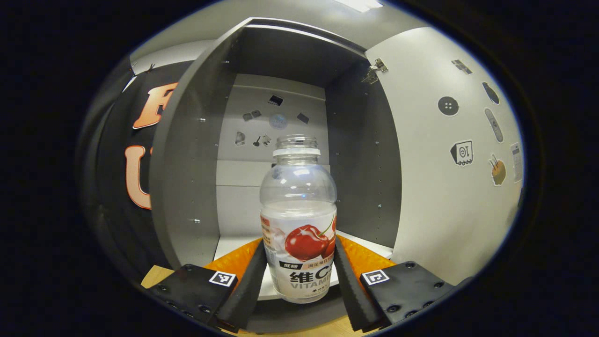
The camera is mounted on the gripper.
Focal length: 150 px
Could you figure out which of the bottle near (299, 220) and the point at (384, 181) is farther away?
the point at (384, 181)

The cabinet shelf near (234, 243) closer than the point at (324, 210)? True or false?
false

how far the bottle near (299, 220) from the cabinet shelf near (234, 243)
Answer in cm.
32.5 cm

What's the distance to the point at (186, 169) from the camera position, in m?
0.145 m

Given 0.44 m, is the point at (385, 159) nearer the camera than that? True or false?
true

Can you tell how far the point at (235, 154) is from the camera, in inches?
15.1 in

